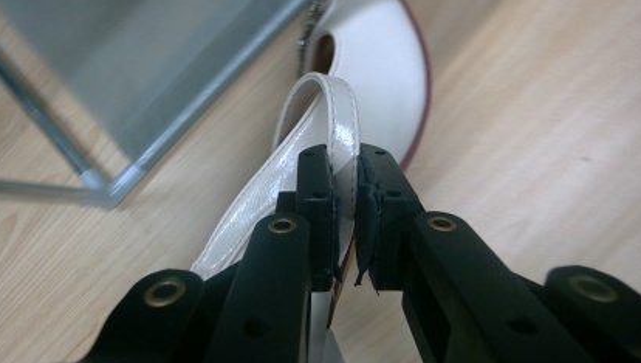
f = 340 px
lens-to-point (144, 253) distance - 21.2 centimetres
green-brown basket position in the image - green-brown basket not visible
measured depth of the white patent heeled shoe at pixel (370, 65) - 17.3 centimetres
